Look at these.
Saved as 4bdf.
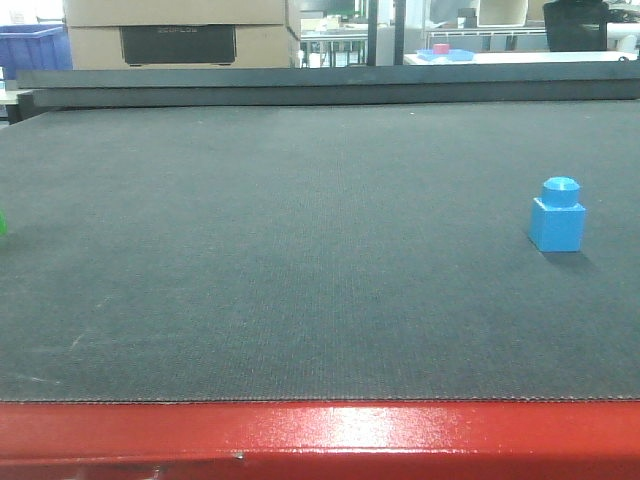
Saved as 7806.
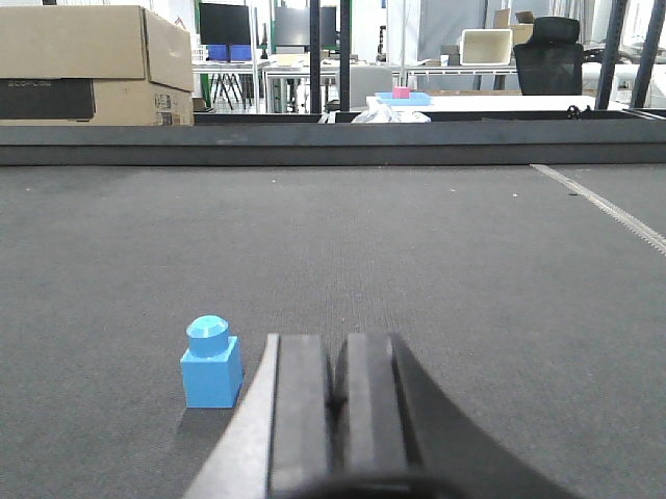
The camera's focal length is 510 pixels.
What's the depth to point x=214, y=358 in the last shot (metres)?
0.356
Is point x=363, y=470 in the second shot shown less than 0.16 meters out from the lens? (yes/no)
Yes.
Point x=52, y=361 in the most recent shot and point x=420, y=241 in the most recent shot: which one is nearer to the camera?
point x=52, y=361 in the most recent shot
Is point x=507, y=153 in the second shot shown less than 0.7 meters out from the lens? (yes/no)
No.
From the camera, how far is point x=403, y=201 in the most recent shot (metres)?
0.796
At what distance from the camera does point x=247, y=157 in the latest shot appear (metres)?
1.028
